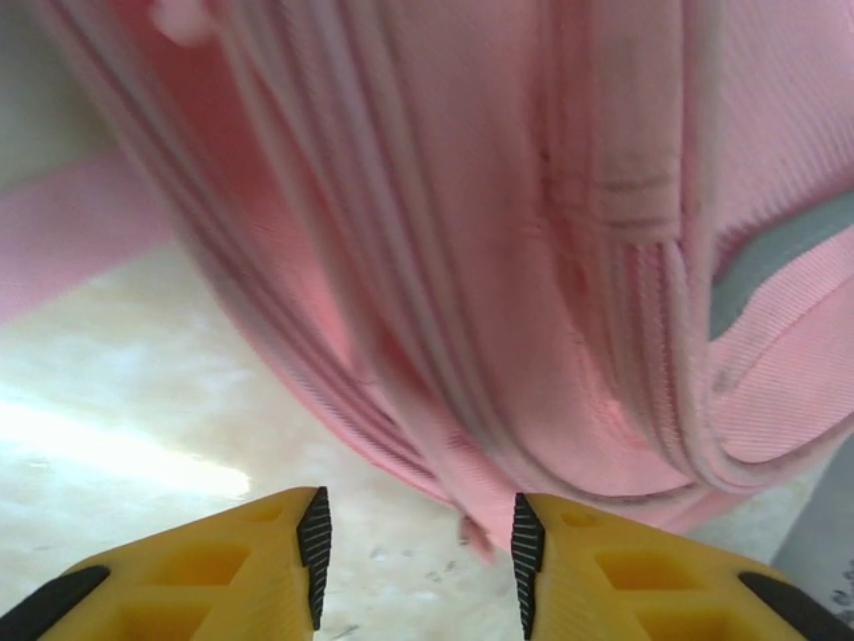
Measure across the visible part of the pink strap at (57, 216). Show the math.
True size ≈ 2.5 cm
Edge pixels: (39, 177), (87, 277)
Size in pixels = √((87 − 39)² + (277 − 177)²) = 111 px
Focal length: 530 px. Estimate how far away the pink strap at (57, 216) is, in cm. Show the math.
Distance = focal length × true size ÷ size in pixels = 530 × 2.5 ÷ 111 = 11.9 cm
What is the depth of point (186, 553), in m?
0.070
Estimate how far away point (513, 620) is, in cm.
28.7
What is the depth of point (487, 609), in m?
0.271
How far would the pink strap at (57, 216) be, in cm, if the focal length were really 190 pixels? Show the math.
Distance = focal length × true size ÷ size in pixels = 190 × 2.5 ÷ 111 = 4.3 cm
